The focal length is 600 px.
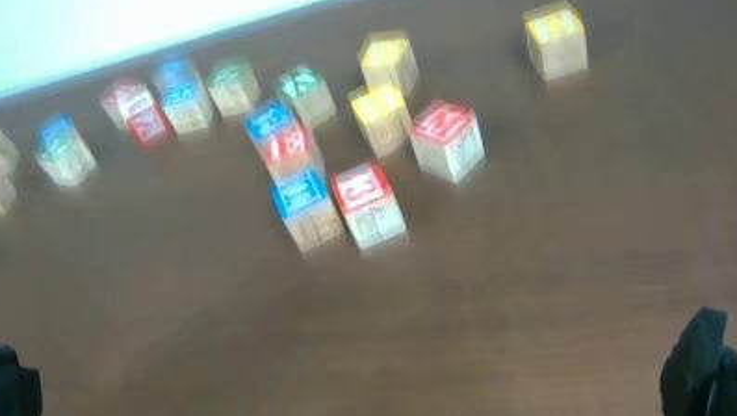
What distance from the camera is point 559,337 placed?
0.284 metres

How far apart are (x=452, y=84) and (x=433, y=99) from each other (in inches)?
0.72

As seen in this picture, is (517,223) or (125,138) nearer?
(517,223)

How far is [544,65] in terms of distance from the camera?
0.405 meters

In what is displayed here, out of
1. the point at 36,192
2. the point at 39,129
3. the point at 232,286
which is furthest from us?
the point at 39,129

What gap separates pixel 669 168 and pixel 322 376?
212mm

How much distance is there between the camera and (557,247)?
0.317 metres

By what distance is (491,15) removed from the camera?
0.487m

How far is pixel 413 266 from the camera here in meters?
0.335

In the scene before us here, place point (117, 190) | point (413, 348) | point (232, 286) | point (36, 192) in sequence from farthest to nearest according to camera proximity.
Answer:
1. point (36, 192)
2. point (117, 190)
3. point (232, 286)
4. point (413, 348)

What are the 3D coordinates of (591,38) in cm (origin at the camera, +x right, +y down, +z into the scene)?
(15.6, -12.0, 42.8)

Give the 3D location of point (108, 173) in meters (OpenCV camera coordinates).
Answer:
(-0.222, -0.029, 0.497)

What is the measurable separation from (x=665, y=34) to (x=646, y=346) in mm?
236

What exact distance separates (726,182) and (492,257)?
121 mm

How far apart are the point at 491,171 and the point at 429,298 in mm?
94

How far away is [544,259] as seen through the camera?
1.030 ft

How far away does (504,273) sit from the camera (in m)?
0.316

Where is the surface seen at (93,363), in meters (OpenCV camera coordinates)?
(-0.165, 0.093, 0.355)

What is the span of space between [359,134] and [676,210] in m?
0.206

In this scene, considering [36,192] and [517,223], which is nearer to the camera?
[517,223]

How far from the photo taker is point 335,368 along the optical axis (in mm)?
306

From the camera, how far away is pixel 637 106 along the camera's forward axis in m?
0.368

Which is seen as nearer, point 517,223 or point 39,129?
point 517,223
